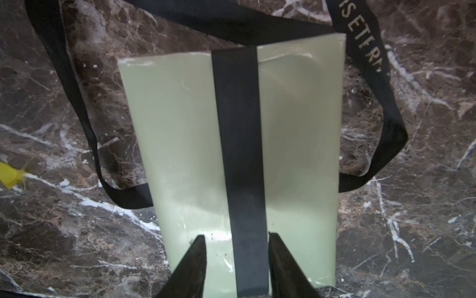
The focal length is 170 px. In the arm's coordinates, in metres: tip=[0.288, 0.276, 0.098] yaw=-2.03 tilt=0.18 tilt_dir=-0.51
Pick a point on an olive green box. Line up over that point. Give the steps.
Olive green box: pixel (175, 129)
Going straight down, the gripper lands at: (237, 221)
Gap right in the picture ≈ -0.037 m
Gap up in the picture ≈ 0.057 m
Picture right, in the arm's axes = (cos(yaw), sin(yaw)) = (cos(-2.03), sin(-2.03)) = (-0.443, -0.896)
Picture up, in the arm's axes = (-sin(yaw), cos(yaw)) = (0.896, -0.443)
Move = gap right * picture right + gap up * picture up = -0.037 * (-0.443, -0.896) + 0.057 * (0.896, -0.443) = (0.067, 0.008) m
New position = tip + move = (0.288, 0.276) + (0.067, 0.008) = (0.355, 0.284) m
Length of the move = sqrt(0.067^2 + 0.008^2) = 0.067 m
Lined up before moving (within 0.02 m)? 0.067 >= 0.02, so no
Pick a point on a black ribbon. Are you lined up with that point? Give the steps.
Black ribbon: pixel (235, 129)
Going straight down, the gripper lands at: (237, 221)
Gap right in the picture ≈ -0.002 m
Gap up in the picture ≈ 0.057 m
Picture right, in the arm's axes = (cos(yaw), sin(yaw)) = (cos(-2.03), sin(-2.03)) = (-0.443, -0.896)
Picture up, in the arm's axes = (-sin(yaw), cos(yaw)) = (0.896, -0.443)
Move = gap right * picture right + gap up * picture up = -0.002 * (-0.443, -0.896) + 0.057 * (0.896, -0.443) = (0.052, -0.023) m
New position = tip + move = (0.288, 0.276) + (0.052, -0.023) = (0.340, 0.253) m
Length of the move = sqrt(0.052^2 + (-0.023)^2) = 0.057 m
Lined up (within 0.02 m)? 0.057 >= 0.02, so no
